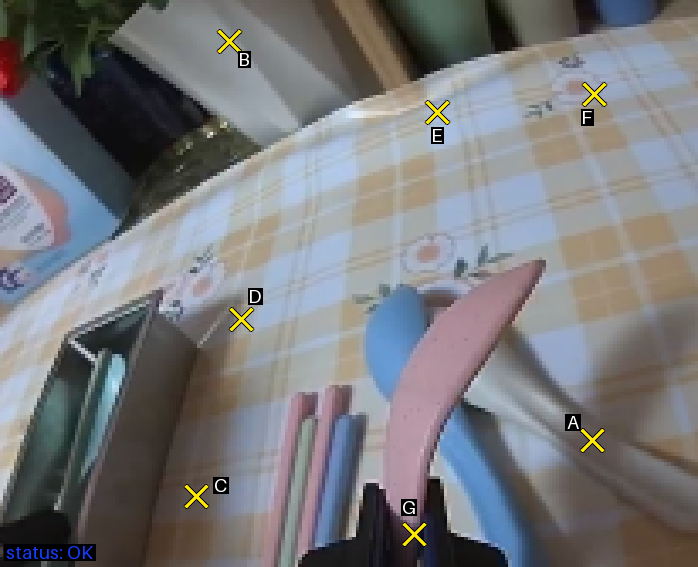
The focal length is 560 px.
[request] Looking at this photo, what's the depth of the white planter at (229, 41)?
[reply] Its depth is about 14.1 inches.
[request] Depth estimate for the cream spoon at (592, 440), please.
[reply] 6.3 inches from the camera.
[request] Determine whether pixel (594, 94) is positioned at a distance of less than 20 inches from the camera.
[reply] yes
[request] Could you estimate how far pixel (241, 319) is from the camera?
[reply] About 12.0 inches.
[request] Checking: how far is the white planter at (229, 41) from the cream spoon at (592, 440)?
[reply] approx 13.2 inches
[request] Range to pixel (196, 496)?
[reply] I'd say 9.2 inches.
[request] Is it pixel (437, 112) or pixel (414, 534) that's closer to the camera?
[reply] Looks like pixel (414, 534).
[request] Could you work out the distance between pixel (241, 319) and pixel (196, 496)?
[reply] My estimate is 4.1 inches.
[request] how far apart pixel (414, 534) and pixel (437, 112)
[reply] Estimated: 11.4 inches.
